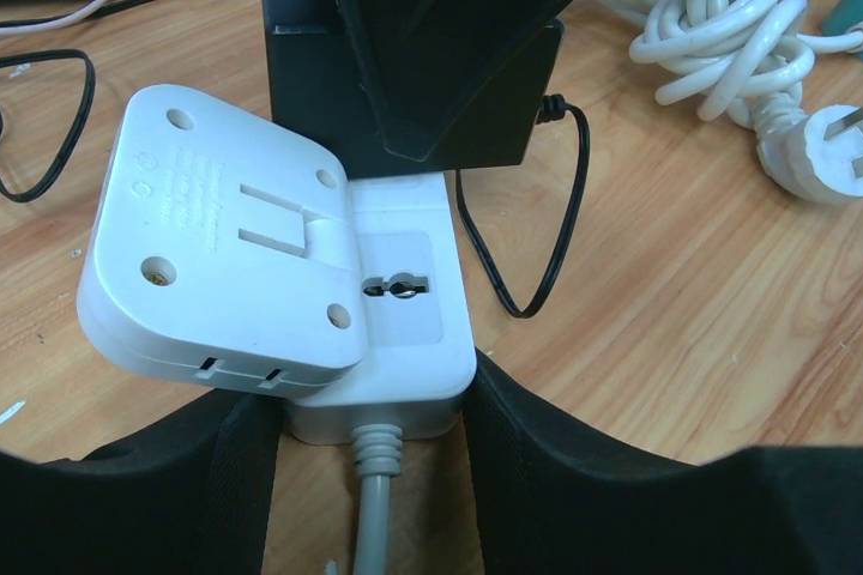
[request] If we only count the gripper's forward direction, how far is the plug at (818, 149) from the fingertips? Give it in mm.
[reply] About 75 millimeters along the axis.
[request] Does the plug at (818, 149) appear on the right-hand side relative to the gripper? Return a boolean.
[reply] True
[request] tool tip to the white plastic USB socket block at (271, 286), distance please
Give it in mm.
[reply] Looks like 56 millimeters.
